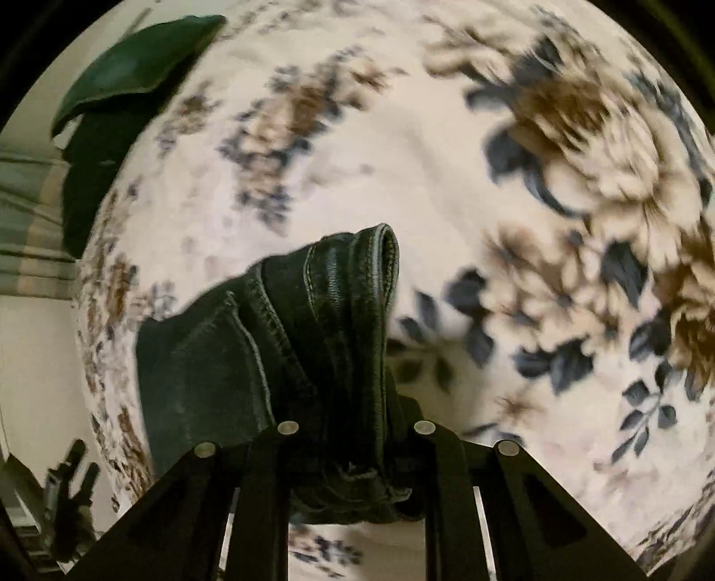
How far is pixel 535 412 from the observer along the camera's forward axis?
13.2 cm

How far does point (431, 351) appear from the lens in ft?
0.542

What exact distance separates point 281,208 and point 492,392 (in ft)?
0.737

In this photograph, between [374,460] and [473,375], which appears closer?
[374,460]

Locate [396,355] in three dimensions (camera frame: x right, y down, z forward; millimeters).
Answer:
(26, 34, 174)

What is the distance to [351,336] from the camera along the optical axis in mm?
100

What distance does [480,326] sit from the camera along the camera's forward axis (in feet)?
0.508

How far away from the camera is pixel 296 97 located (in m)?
0.250

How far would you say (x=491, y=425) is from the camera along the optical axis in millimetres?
142

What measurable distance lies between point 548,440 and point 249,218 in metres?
0.311

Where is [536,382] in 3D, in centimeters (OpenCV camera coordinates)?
(11.0, 4.9, 13.5)

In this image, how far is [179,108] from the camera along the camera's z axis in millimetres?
427

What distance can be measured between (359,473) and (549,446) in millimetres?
138

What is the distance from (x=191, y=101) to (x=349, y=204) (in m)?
0.548

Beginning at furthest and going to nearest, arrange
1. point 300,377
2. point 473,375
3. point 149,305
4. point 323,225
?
1. point 149,305
2. point 323,225
3. point 473,375
4. point 300,377

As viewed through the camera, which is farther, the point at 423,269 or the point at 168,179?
the point at 168,179

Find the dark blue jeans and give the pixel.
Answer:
(286, 349)

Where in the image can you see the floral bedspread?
[447, 179]

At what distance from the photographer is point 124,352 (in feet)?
1.277
